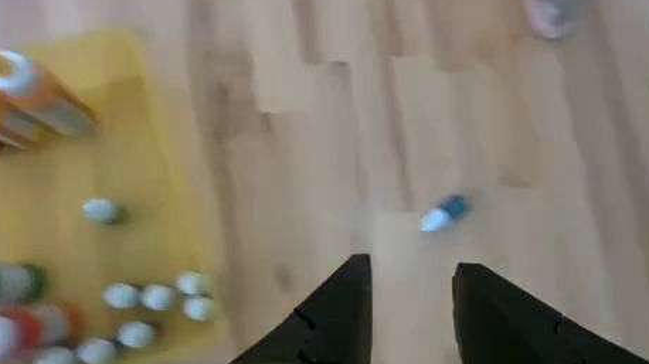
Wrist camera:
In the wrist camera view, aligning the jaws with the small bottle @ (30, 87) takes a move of 25.2 cm to the left and 2.0 cm up.
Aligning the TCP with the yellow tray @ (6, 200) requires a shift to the left.
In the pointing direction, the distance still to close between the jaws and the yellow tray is 25.8 cm.
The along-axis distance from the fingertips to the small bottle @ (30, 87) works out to 22.6 cm.
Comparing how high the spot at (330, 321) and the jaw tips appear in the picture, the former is lower.
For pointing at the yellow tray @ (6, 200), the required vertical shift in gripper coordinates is down.
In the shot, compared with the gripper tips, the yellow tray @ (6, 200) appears higher.
